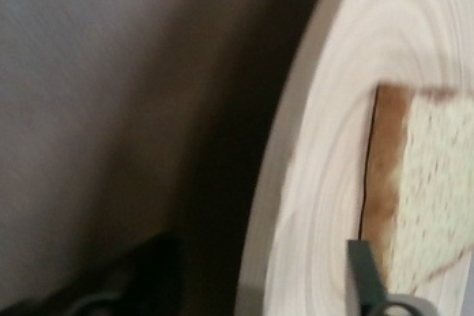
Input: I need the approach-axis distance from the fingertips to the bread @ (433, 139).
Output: 122 millimeters.
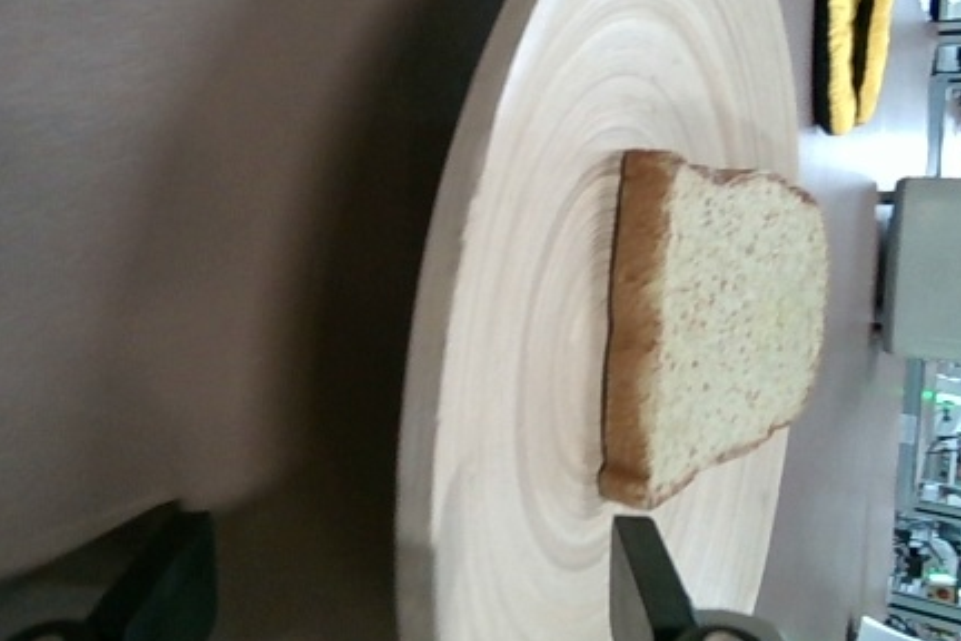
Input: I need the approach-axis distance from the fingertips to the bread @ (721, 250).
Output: 151 millimeters.
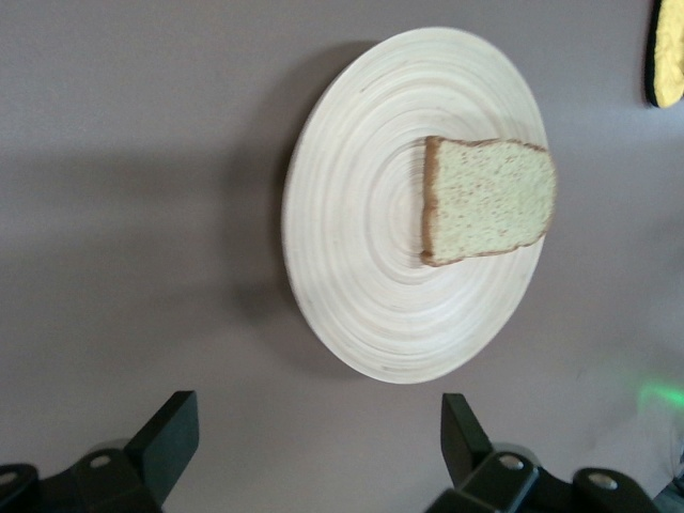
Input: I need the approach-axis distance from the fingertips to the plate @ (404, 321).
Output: 226 millimeters.
